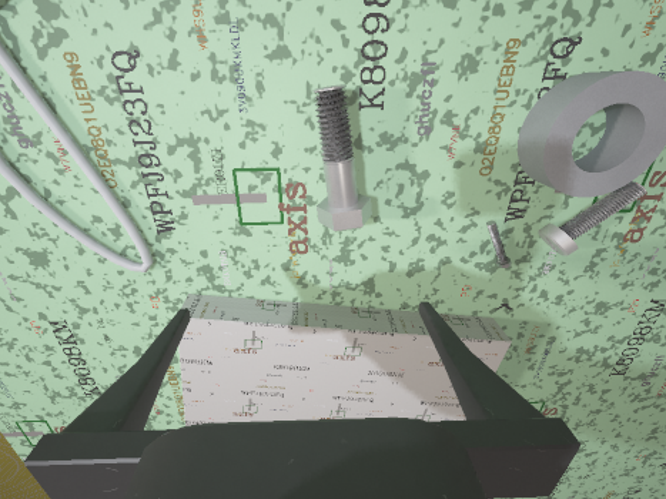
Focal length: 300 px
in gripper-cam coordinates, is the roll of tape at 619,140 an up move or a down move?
Head up to aim at the roll of tape.
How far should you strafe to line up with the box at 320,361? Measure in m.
0.009 m to the right or so.
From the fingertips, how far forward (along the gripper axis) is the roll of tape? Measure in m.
Something like 0.062 m.
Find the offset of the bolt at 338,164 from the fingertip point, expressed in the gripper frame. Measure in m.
To get to the bolt at 338,164: 0.016 m to the right, 0.041 m up and 0.050 m forward.
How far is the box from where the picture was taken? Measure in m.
0.190 m from the camera.
